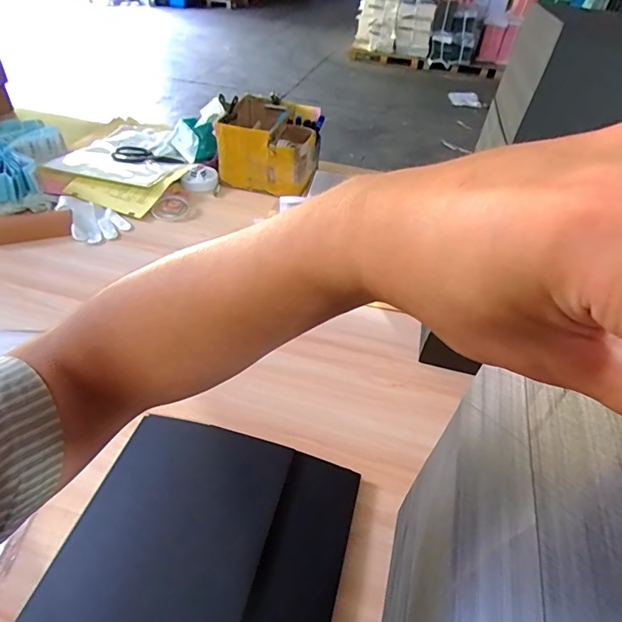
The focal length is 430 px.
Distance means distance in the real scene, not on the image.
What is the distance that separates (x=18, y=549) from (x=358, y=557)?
371mm

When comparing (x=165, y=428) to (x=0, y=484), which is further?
(x=165, y=428)

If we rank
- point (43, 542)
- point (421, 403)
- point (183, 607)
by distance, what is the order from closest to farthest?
point (183, 607) < point (43, 542) < point (421, 403)

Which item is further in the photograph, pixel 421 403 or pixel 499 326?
pixel 421 403

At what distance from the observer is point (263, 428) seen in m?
0.602

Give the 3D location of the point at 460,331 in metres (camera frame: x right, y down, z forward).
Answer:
(0.043, 0.006, 0.124)

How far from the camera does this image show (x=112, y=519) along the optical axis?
1.612 ft

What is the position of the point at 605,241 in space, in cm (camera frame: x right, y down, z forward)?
(5.5, -1.3, 8.1)

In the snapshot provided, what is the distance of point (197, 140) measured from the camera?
106.2 cm

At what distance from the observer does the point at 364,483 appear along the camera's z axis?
1.802 ft

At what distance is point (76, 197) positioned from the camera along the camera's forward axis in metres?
0.938

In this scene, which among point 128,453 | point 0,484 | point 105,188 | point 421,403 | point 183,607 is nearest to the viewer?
point 0,484

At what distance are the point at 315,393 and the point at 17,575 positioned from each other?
1.305 ft

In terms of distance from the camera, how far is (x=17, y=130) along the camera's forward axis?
3.415 ft

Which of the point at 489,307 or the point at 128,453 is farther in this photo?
the point at 128,453

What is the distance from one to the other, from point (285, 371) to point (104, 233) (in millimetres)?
511

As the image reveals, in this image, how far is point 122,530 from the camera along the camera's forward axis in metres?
0.481

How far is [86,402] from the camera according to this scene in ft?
0.823

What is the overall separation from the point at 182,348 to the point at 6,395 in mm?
100

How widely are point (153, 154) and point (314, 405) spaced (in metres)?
0.827

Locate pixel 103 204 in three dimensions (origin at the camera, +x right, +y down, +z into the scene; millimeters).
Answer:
(-453, -231, 948)

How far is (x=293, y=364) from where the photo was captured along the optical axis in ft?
2.176
